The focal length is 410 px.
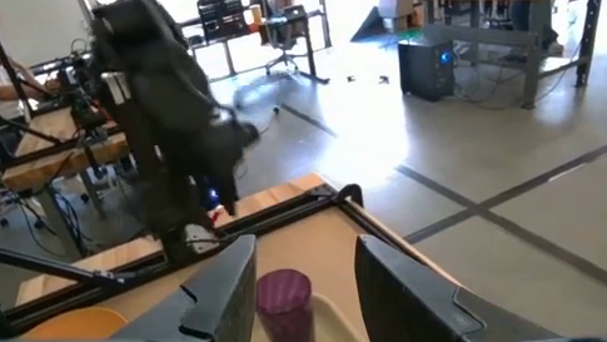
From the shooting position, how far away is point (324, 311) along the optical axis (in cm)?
56.0

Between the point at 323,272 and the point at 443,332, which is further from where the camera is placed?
the point at 323,272

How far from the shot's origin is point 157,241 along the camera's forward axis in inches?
28.90

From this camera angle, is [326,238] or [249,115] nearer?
[326,238]

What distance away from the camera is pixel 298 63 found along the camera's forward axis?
3.19 metres

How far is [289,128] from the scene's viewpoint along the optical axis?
2460 millimetres

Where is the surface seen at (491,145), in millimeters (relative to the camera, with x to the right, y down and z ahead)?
(915, -121, 2038)

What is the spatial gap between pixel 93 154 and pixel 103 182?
33.82 inches

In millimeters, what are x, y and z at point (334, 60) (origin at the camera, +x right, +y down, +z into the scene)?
(240, -868, 3256)

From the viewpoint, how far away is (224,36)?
2.54m

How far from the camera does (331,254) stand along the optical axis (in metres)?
0.68

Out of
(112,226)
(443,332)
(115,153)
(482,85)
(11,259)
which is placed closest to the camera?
(443,332)

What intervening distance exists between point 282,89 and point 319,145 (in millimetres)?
937

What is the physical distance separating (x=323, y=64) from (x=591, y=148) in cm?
188.5

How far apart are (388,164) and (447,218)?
0.47 meters

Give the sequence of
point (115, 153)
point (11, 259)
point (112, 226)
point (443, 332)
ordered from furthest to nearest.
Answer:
point (112, 226)
point (115, 153)
point (11, 259)
point (443, 332)

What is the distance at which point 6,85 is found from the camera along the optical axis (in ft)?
5.24

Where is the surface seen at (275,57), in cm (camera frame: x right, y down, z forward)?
(-22.0, -88.3, 317.3)

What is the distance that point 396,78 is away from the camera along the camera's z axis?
2.86 metres

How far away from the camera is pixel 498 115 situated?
89.78 inches

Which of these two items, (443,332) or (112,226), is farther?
(112,226)

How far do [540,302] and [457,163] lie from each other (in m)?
0.82

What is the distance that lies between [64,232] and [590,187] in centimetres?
197.0
